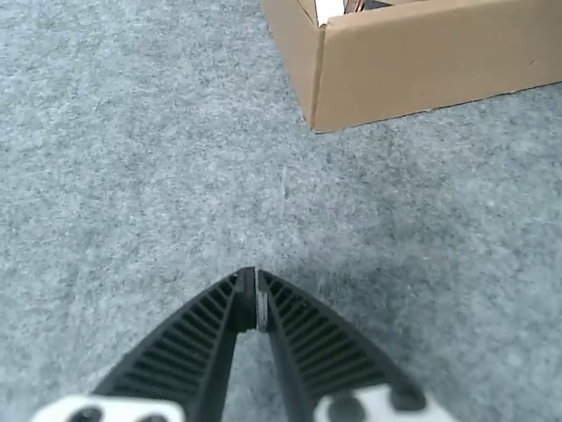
1. What's the distance between the grey carpet at 132,177 and the spot at pixel 541,194?
Straight line: 20.5cm.
2. What's the distance to the spot at pixel 245,55 from the camera position?
24.0cm, roughly.
3. the depth at the grey carpet at 132,177?
It's 20.0cm away.
